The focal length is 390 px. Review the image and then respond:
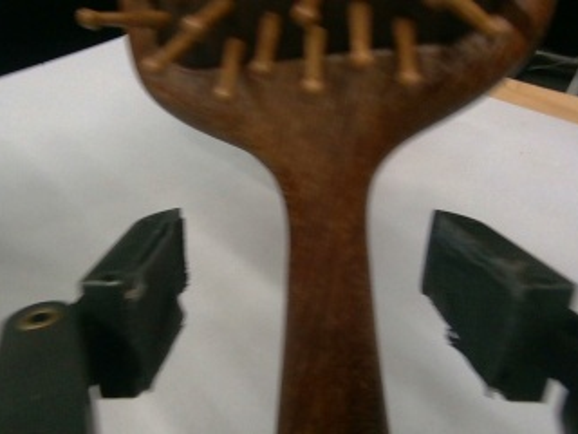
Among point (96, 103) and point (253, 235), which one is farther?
point (96, 103)

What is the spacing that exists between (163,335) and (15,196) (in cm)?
27.6

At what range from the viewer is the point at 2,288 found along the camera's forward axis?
226mm

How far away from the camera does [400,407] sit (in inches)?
7.11

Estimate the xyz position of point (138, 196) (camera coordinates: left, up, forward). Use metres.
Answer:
(0.112, 0.015, 0.285)

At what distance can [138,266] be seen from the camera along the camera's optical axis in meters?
0.07

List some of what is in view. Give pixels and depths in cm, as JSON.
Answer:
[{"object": "handle", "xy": [329, 299], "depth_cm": 7.6}]

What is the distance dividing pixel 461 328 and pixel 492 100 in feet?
1.16

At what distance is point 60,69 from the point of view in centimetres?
45.0

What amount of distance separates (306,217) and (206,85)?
3.7 cm

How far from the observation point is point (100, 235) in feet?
0.84

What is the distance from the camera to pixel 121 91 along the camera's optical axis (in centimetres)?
40.6

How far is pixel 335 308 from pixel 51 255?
23.5cm

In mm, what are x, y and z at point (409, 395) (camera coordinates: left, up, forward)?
(-55, -82, 184)

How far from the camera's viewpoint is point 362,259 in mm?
80

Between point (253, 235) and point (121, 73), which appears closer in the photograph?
point (253, 235)

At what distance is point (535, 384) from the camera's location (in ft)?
0.24

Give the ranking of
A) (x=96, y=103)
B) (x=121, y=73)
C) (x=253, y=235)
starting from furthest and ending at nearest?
(x=121, y=73), (x=96, y=103), (x=253, y=235)
